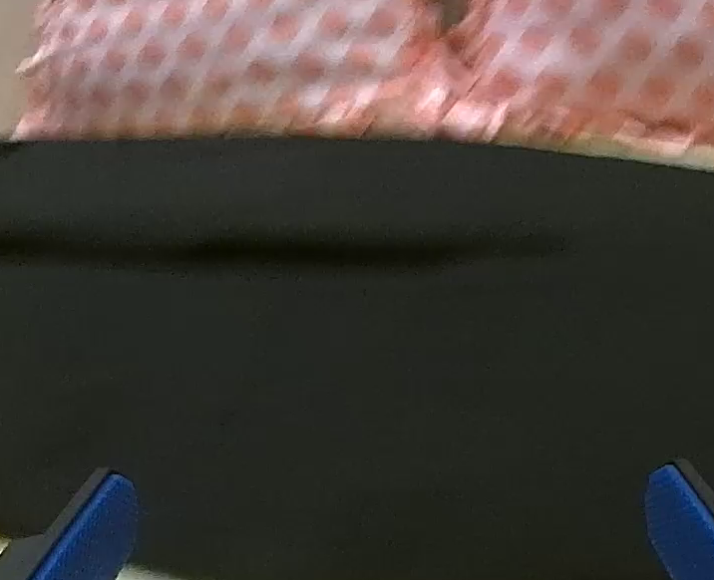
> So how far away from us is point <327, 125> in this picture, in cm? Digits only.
51.7
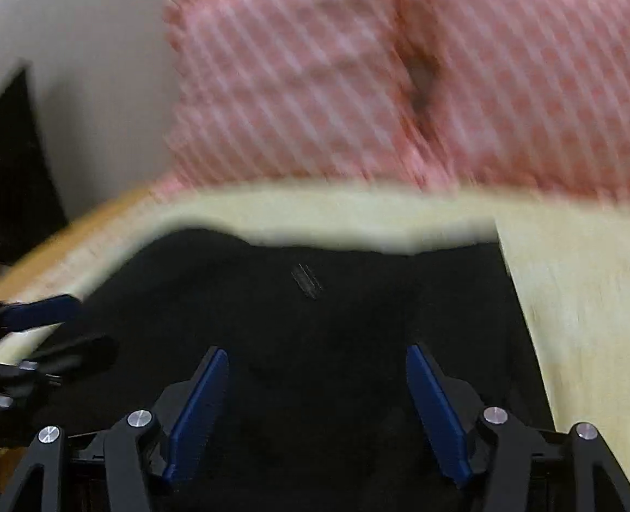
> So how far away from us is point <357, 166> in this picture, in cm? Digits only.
45.8
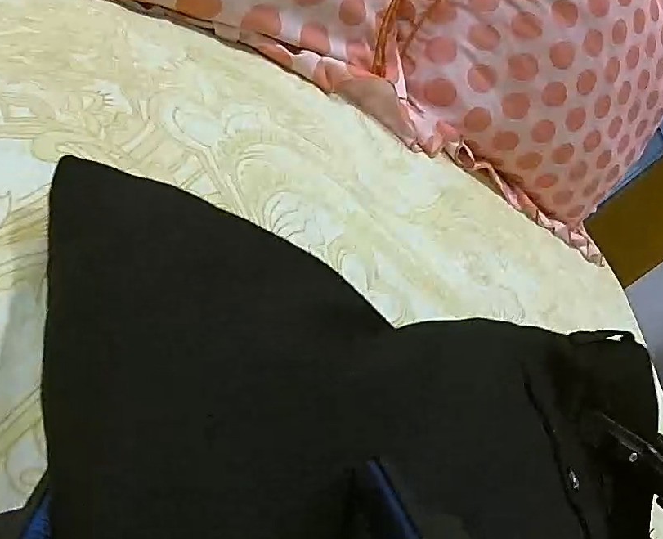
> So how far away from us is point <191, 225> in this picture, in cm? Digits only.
15.2
